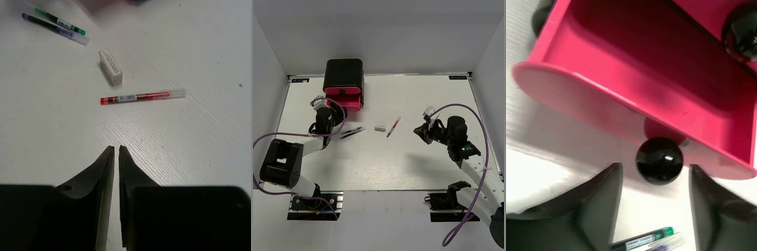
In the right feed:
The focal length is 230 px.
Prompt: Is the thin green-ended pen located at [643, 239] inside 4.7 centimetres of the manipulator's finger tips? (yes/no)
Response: no

